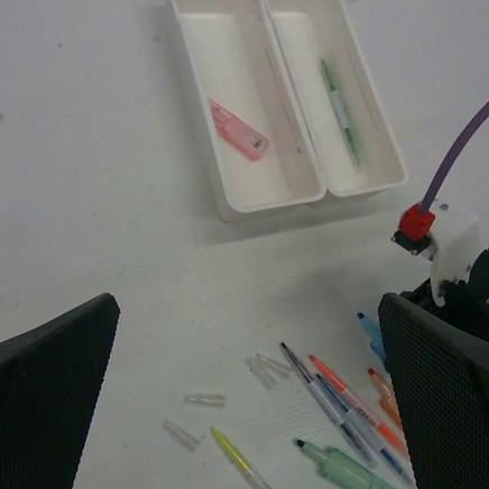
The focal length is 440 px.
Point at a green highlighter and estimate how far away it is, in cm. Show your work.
Location: (356, 476)
Endpoints: (340, 485), (356, 461)
Size in the image = √((356 - 340)² + (485 - 461)²) = 29 px
Real size ≈ 2.6 cm
Distance from the camera = focal length × real size / size in the image = 440 × 2.6 / 29 = 39.4 cm
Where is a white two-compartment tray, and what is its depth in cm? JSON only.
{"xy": [238, 64], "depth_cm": 48.6}
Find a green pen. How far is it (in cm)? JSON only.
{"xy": [342, 112], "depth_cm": 50.5}
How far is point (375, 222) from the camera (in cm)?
49.0
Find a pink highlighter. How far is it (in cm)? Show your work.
Location: (238, 131)
Endpoints: (226, 142), (242, 120)
Size in the image = √((242 - 226)² + (142 - 120)²) = 27 px
Real size ≈ 2.9 cm
Distance from the camera = focal length × real size / size in the image = 440 × 2.9 / 27 = 47.3 cm
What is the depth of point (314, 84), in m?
0.512
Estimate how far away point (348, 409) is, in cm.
41.6
